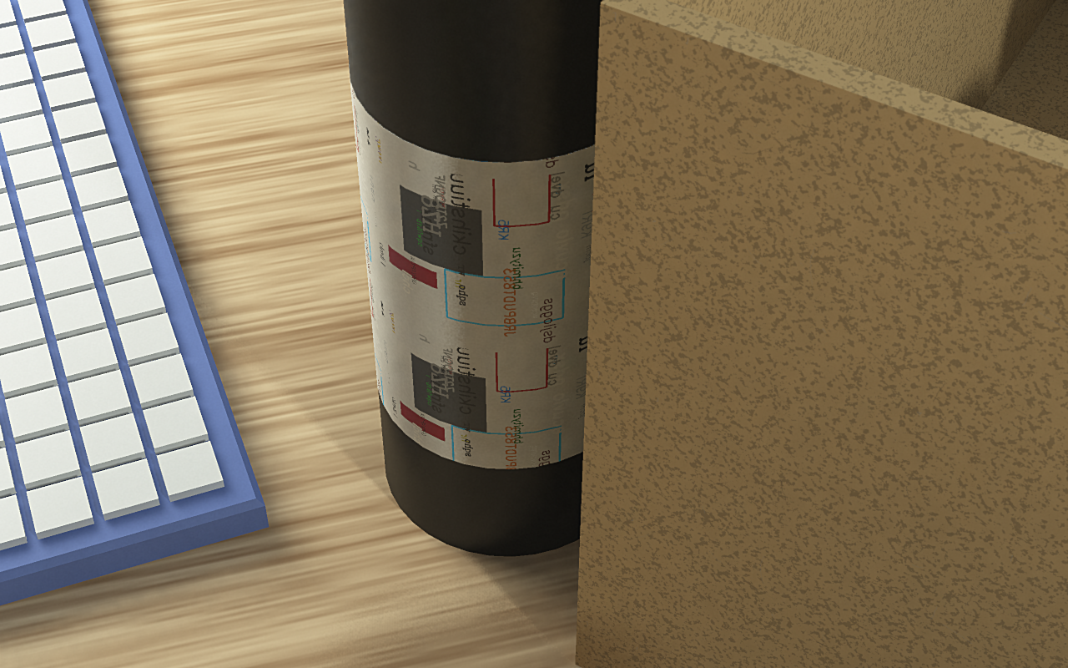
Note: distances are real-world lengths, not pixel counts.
point-to-point distance point (x=743, y=15)–point (x=668, y=220):
5.4 cm.
viewer distance to point (x=920, y=424):
34.7 cm.
distance between point (x=920, y=424) and point (x=12, y=450):
28.7 cm.
point (x=743, y=15) distance from lens:
37.2 cm.
camera depth of point (x=906, y=478):
35.9 cm.
point (x=12, y=450) distance to camera:
51.4 cm.
depth reading for point (x=252, y=518):
50.5 cm.
